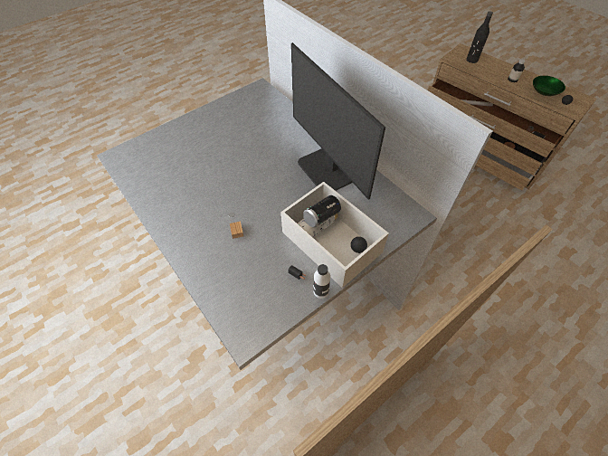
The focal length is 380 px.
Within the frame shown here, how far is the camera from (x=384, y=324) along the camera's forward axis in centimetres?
213.6

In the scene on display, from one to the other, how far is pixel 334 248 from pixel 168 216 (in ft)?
2.063

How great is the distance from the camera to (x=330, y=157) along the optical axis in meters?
1.468

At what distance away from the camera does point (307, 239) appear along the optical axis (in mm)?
1244

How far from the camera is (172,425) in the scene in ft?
6.060

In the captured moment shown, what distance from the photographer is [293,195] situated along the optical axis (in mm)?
1478

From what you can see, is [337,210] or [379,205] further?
[379,205]

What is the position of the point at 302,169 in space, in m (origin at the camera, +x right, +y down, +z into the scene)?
(-0.005, -0.237, 1.553)

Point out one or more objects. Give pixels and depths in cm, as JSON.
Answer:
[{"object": "can", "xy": [322, 211], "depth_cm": 125.0}, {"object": "ball", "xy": [358, 244], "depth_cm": 128.5}, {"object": "monitor", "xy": [334, 128], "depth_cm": 134.1}, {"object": "bottle", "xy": [321, 281], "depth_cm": 114.4}]

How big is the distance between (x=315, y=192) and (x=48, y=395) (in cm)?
175.9

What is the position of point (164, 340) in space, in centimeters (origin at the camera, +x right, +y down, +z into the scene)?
(-76.6, 61.8, 208.5)

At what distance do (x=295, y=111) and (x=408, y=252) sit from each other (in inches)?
32.23

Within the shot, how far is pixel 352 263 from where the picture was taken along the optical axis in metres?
1.169

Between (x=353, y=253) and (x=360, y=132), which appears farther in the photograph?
(x=353, y=253)

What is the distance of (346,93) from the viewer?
1.179 metres

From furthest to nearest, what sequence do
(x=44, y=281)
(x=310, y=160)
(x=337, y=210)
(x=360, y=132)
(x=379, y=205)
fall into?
(x=44, y=281), (x=310, y=160), (x=379, y=205), (x=337, y=210), (x=360, y=132)

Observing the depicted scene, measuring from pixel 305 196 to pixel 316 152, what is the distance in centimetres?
35.0

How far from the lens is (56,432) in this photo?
1.828m
